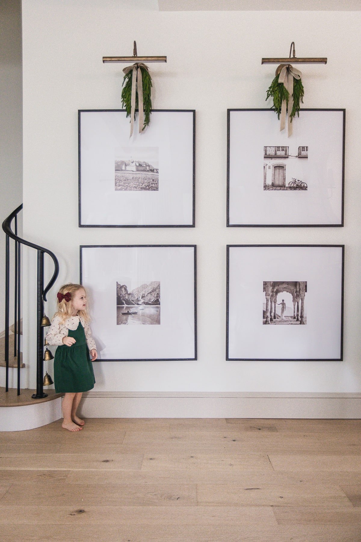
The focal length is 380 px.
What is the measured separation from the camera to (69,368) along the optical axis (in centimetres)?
233

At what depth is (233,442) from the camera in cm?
221

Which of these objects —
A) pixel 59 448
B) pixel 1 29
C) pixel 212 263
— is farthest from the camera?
pixel 1 29

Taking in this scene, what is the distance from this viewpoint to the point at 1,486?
1.79 m

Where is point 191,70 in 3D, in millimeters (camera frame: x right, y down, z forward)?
(73, -1302, 2447)

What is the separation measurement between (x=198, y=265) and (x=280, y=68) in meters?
1.33

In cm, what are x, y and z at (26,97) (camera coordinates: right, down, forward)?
(-100, -112, 245)

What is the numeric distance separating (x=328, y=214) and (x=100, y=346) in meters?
1.74

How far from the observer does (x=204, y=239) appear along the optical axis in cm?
251

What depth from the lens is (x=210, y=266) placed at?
2.52 metres

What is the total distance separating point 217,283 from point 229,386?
0.70 m

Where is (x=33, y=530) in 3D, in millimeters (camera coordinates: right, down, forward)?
(-591, 1042, 1519)

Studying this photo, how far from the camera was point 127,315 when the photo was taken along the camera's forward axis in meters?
2.50

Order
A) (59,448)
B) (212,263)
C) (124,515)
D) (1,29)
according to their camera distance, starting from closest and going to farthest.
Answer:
1. (124,515)
2. (59,448)
3. (212,263)
4. (1,29)

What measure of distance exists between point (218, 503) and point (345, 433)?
3.52 ft

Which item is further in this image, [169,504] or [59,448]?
[59,448]

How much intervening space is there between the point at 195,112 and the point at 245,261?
1.02 metres

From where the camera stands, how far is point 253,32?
243 centimetres

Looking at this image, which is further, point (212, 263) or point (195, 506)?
point (212, 263)

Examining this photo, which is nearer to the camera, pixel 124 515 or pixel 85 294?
pixel 124 515

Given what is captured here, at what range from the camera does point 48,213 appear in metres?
2.50

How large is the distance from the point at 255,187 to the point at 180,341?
1.12m

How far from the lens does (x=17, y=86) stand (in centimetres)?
338
